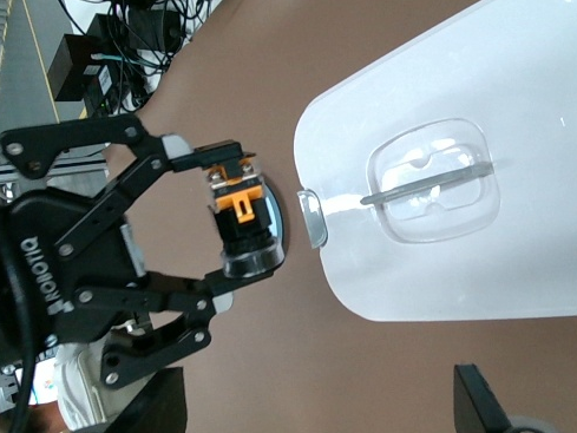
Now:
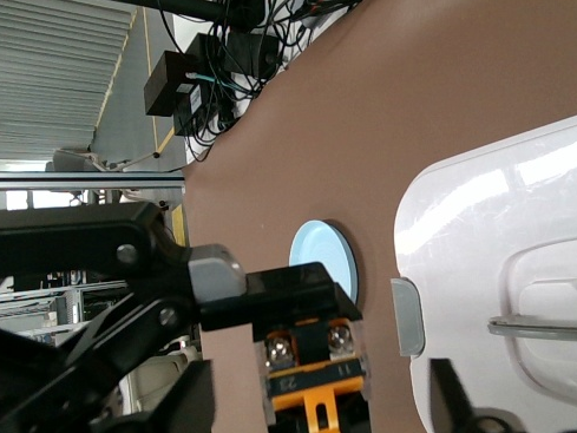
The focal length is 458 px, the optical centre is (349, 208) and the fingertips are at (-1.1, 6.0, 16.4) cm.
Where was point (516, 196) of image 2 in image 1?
[369, 110]
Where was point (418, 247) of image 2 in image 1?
[312, 163]
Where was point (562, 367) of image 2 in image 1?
[411, 221]
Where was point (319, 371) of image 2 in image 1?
[237, 184]
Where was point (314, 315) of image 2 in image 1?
[232, 158]
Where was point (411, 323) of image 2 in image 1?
[316, 221]
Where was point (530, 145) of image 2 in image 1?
[372, 73]
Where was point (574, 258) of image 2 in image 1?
[409, 146]
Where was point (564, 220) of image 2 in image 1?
[399, 120]
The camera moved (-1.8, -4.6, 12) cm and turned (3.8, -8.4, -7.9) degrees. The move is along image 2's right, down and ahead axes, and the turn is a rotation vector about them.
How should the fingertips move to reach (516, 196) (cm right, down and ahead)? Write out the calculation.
In image 1: (369, 110)
Lens distortion: small
Without the rotation = (369, 110) rotated by (-3.8, 8.4, 7.9) degrees = (448, 148)
Parallax in x = 448 - 516 = -68 px
Pixels from centre = 448 - 349 = 99 px
Depth = (focal length · move right - pixels from centre · move ahead) / parallax = (458 · (-1.8) - 99 · 12) / (-68) = (-824.4 - 1188) / (-68) = -2012.4 / (-68) = 29.6 cm
Right of the camera = (x - centre x) · depth / focal length = (516 - 349) · 29.6 / 458 = 10.8 cm
Down from the camera = (y - centre y) · depth / focal length = (196 - 208) · 29.6 / 458 = -0.8 cm
Offset = (right, down, depth) - fingertips = (10.8, -0.8, 29.6) - (-1.1, 6.0, 16.4) = (11.9, -6.8, 13.2) cm
Between the fingers? no
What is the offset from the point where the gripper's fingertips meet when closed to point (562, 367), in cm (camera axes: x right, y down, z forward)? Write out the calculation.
In image 1: (411, 221)
Lens distortion: small
Without the rotation = (411, 221) rotated by (-3.8, 8.4, 7.9) degrees = (477, 266)
Parallax in y = 266 - 367 = -101 px
Pixels from centre = 266 - 208 = 58 px
Depth = (focal length · move down - pixels from centre · move ahead) / parallax = (458 · (-4.6) - 58 · 12) / (-101) = (-2106.8 - 696) / (-101) = -2802.8 / (-101) = 27.8 cm
Right of the camera ≈ 13.0 cm
Down from the camera ≈ 9.8 cm
Offset = (right, down, depth) - fingertips = (13.0, 9.8, 27.8) - (-1.1, 6.0, 16.4) = (14.1, 3.8, 11.4) cm
Between the fingers? no
